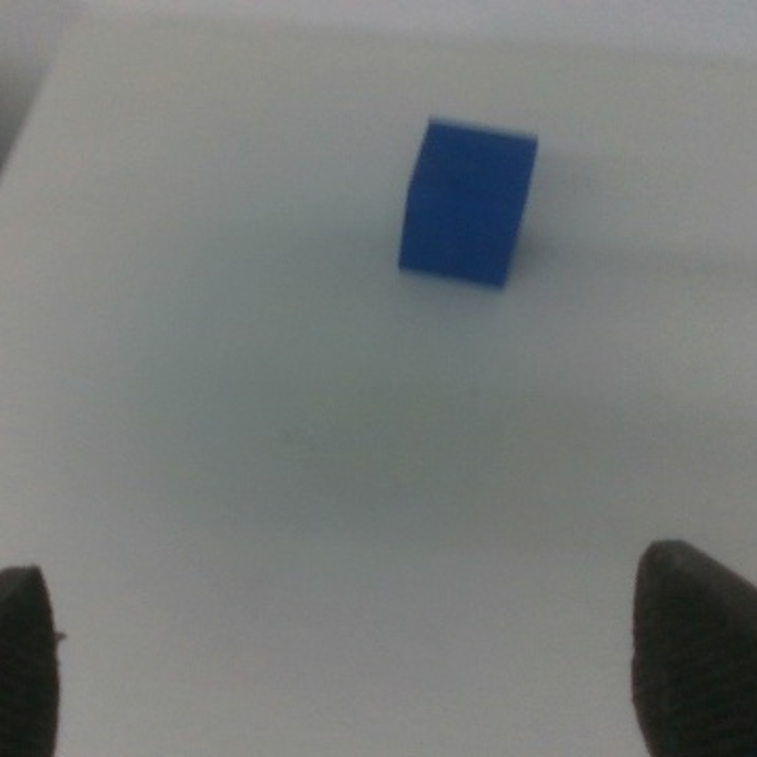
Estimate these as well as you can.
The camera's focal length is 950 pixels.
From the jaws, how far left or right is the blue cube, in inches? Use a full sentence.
The arm's lateral step to align the jaws with the blue cube is 2.1 inches right.
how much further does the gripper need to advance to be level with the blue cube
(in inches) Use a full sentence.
Ignoring sideways offset, the blue cube is ahead of the fingertips along the gripper's pointing direction by 10.8 inches.
